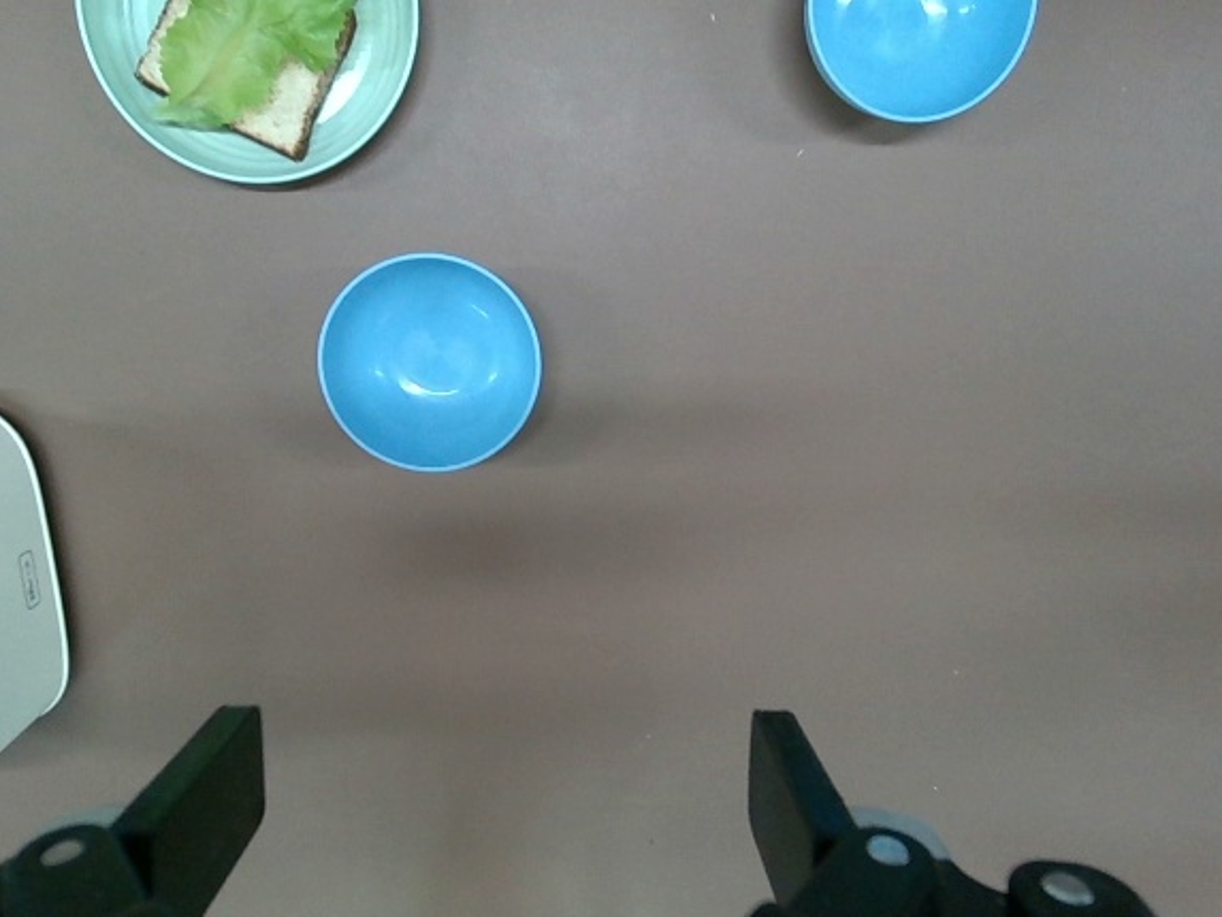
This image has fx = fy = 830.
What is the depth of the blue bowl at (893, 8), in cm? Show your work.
Real span ≈ 13.1 cm
Edge pixels: (807, 8), (1035, 8)
Apparent span = 1035 − 807 = 228 px
Distance = focal length × real span ÷ apparent span = 830 × 13.1 ÷ 228 = 47.7 cm
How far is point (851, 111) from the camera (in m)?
0.529
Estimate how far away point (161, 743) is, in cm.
60.6
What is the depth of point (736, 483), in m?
0.578
